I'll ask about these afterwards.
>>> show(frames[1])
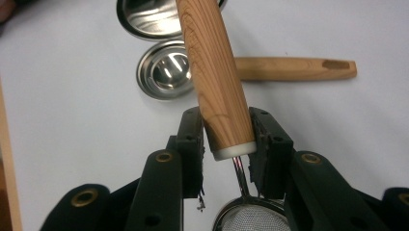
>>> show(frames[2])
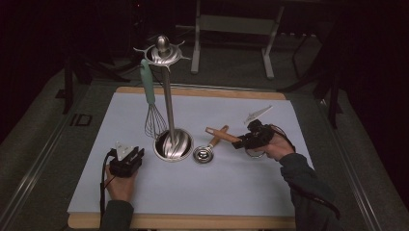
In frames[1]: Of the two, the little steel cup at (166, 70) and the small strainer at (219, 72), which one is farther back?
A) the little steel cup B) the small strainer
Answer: A)
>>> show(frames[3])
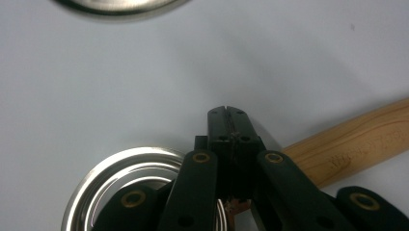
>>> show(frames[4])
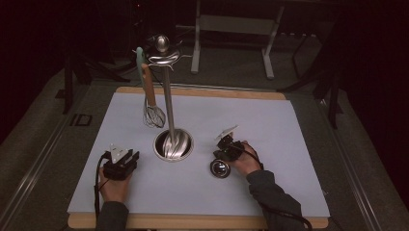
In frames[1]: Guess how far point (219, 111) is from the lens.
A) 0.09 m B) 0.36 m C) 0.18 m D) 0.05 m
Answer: A)
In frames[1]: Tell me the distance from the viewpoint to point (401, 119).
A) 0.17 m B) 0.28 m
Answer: A)
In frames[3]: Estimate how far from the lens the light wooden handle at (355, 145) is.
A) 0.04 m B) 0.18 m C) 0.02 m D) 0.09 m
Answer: D)
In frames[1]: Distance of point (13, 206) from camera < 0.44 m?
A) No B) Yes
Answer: B)
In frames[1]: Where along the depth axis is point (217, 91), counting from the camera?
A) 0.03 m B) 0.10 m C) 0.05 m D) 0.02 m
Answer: B)
